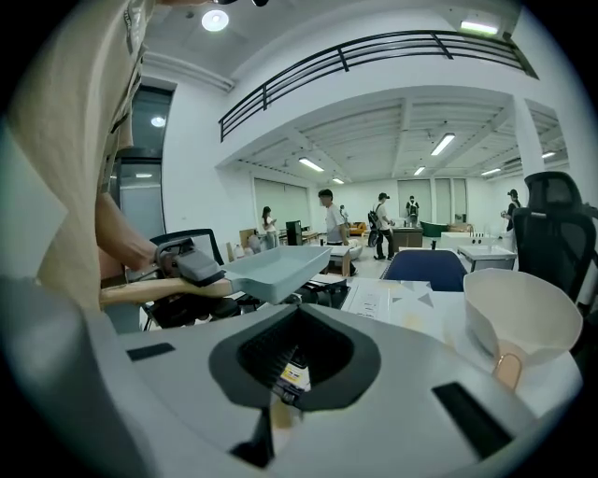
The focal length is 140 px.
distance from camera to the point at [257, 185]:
4.2 m
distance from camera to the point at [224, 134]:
2.7 m
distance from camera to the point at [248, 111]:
2.3 m
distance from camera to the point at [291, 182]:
5.4 m
